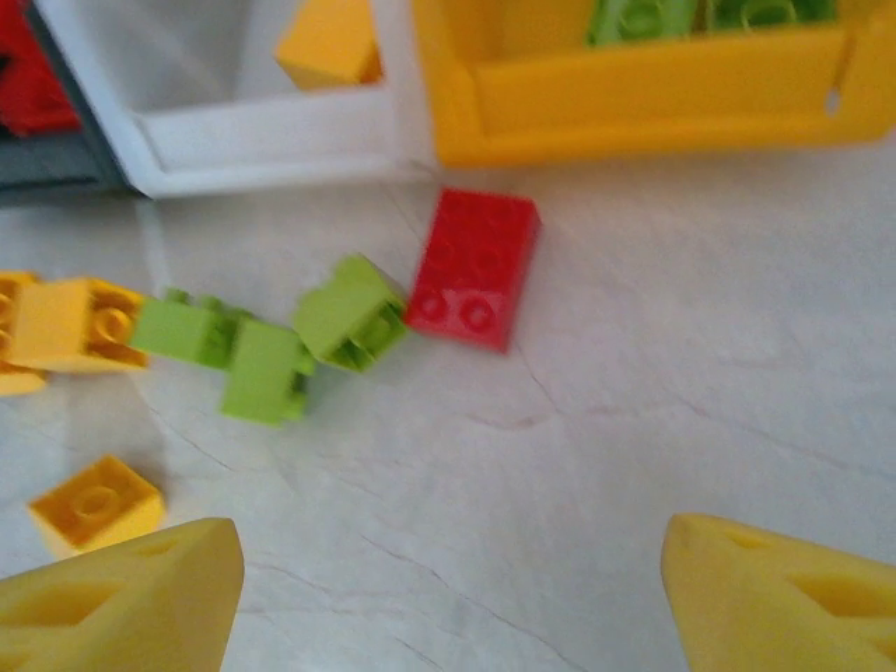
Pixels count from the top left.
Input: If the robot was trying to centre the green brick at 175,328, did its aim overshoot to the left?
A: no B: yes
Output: A
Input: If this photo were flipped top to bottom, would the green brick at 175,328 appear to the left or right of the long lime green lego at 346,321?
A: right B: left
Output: B
